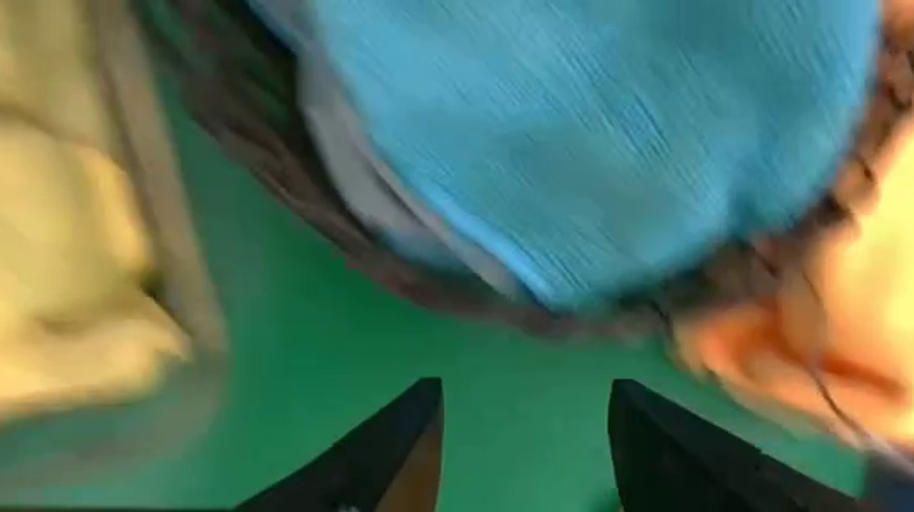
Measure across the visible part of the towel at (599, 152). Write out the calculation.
Actual size ≈ 15.0 cm
Edges: (376, 152), (843, 152)
Apparent size = 843 - 376 = 467 px
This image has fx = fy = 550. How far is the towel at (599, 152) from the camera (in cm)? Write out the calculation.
Distance = focal length · actual size / apparent size = 550 · 15.0 / 467 = 17.7 cm
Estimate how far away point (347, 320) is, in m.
0.260
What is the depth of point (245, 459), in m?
0.243
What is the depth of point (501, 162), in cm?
17.2
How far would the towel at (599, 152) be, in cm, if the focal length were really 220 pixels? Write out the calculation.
Distance = focal length · actual size / apparent size = 220 · 15.0 / 467 = 7.1 cm
